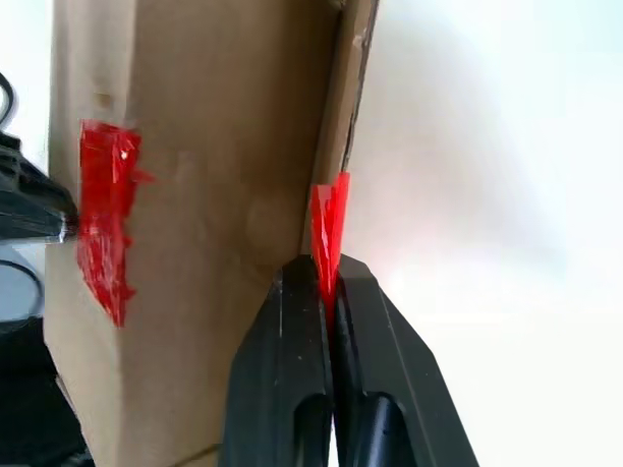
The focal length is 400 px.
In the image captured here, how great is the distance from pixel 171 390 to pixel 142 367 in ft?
0.034

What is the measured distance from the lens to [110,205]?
0.266ft

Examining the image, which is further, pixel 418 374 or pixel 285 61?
pixel 285 61

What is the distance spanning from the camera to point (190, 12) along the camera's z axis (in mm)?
80

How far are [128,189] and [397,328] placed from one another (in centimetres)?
5.8

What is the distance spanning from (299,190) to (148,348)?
2.02 inches

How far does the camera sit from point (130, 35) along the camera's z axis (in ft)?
0.243

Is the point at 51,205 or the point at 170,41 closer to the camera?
the point at 170,41

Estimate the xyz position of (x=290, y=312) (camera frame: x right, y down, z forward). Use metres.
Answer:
(-0.004, 0.013, 0.067)

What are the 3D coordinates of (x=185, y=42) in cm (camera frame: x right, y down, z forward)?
(-2.5, -3.9, 8.0)

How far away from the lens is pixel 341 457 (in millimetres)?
64

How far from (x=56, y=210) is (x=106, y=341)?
0.045 metres

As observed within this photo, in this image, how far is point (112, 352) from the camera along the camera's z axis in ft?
0.293

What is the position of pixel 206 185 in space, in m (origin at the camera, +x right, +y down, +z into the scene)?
(-0.023, -0.011, 0.088)

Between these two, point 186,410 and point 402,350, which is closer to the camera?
point 402,350

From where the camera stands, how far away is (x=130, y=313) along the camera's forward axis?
0.281ft

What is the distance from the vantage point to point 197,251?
91 millimetres

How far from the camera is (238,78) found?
8.6 centimetres

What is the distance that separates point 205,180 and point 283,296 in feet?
0.111

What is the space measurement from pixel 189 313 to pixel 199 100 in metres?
0.048

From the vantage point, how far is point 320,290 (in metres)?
0.073
